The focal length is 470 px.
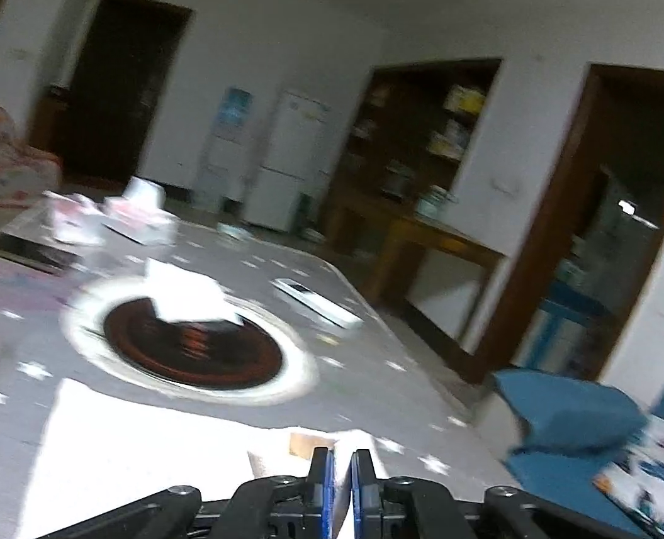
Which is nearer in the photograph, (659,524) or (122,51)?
(659,524)

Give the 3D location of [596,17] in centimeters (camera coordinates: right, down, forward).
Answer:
(155.4, -160.3, 220.4)

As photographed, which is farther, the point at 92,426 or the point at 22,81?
the point at 22,81

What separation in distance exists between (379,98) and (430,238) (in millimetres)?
2879

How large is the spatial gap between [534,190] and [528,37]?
120.4 centimetres

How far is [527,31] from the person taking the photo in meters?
2.786

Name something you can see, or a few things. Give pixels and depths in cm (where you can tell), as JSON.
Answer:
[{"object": "blue sofa", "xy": [569, 412], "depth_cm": 120.3}, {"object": "cream cloth", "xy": [301, 450]}]

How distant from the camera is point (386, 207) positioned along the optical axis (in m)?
2.561

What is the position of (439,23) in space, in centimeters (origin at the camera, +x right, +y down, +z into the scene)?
(97.0, -234.4, 387.9)

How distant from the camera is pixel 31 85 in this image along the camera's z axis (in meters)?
3.197

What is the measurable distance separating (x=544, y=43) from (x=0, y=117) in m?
4.179

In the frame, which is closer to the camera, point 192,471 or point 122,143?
point 192,471

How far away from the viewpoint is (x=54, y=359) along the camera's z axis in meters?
0.392

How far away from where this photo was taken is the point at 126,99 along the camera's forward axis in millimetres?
4284

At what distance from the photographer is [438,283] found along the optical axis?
3125mm

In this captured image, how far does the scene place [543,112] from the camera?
2.546 m

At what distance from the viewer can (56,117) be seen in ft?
12.115

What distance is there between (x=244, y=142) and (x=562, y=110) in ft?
10.828
